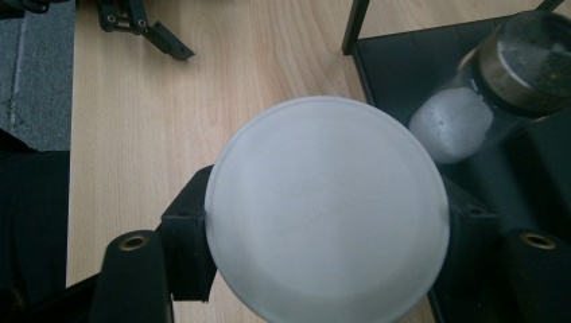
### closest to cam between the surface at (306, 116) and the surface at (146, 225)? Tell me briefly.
Closer: the surface at (306, 116)

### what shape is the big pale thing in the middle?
Round, like a disc

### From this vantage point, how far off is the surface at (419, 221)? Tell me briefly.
That's 7.3 cm.

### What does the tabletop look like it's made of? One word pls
Wood

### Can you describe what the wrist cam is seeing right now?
A round, pale disc-like object fills the middle of the view, between the dark gripper fingers. Below it is a light wood-grain surface, with a clear container sitting on a black tray or shelf at the right. A strip of grey floor shows at the left edge.

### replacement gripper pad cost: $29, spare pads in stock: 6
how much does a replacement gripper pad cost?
$29

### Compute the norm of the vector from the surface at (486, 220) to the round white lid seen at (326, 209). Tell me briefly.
3.7 cm

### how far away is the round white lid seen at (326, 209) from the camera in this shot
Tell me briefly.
Roughly 7.4 cm.

